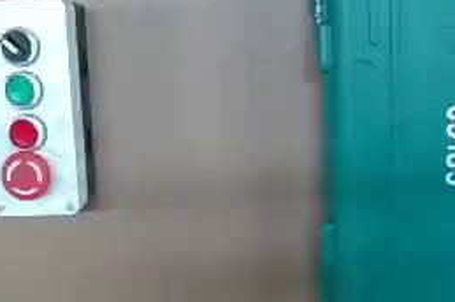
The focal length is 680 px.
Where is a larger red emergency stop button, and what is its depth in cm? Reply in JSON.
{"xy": [27, 176], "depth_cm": 52.7}
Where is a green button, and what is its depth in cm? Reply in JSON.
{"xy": [18, 86], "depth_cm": 51.9}
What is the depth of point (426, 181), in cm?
52.6
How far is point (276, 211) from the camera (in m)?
0.608
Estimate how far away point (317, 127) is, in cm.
59.2
